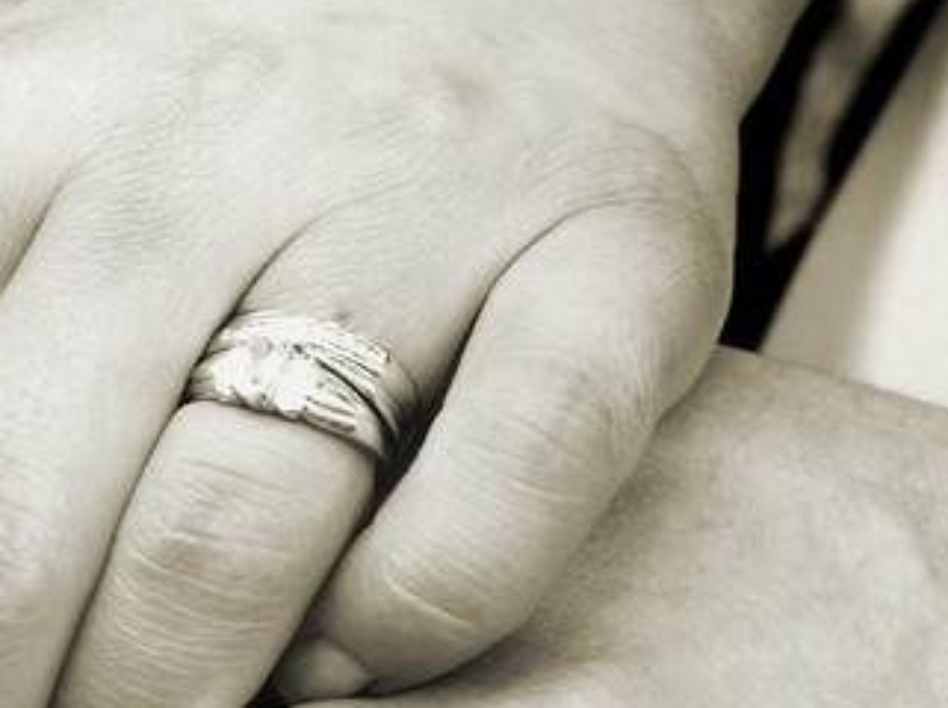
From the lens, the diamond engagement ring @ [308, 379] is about 23.4 cm away.
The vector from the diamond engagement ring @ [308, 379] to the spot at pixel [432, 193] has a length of 2.4 cm.
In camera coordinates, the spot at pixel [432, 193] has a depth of 24.4 cm.
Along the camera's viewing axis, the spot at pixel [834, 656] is 25.6 cm out.
